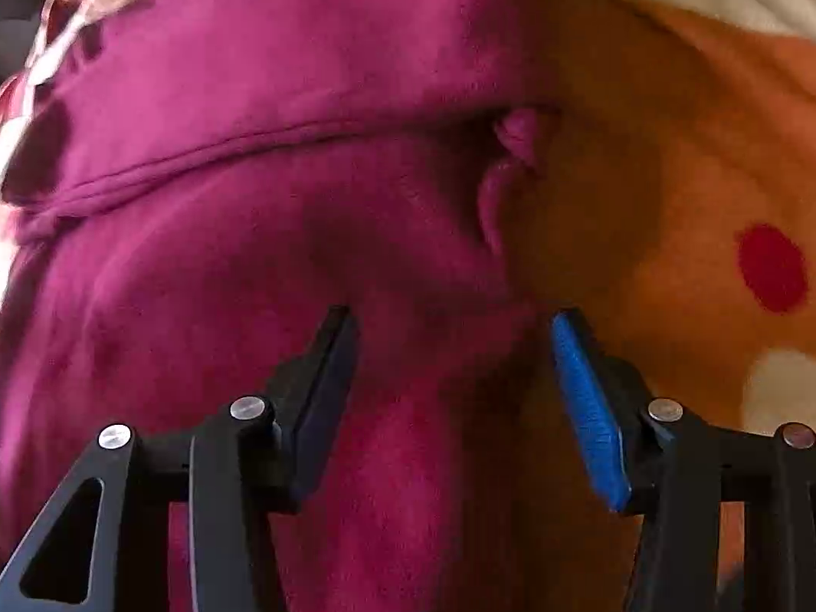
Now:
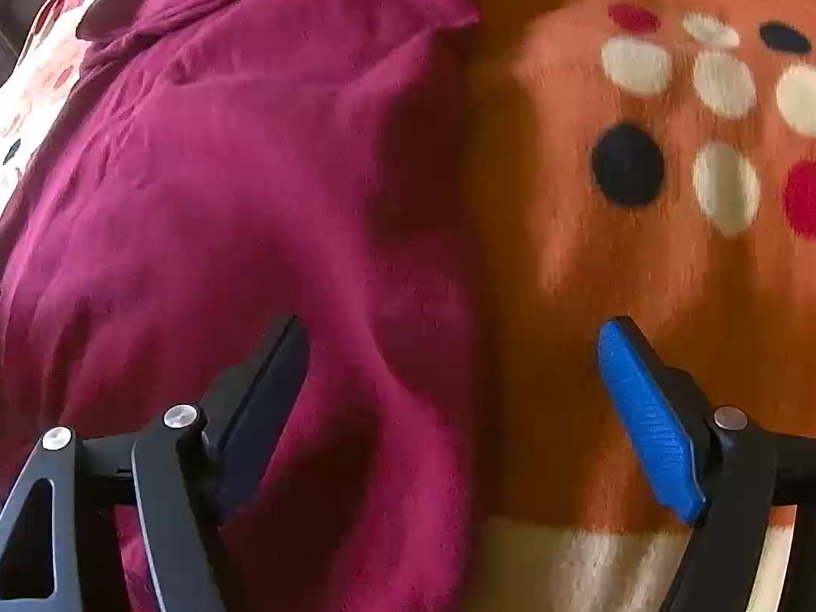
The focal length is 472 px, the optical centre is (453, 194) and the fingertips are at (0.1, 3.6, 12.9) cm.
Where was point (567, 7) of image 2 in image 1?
[672, 250]
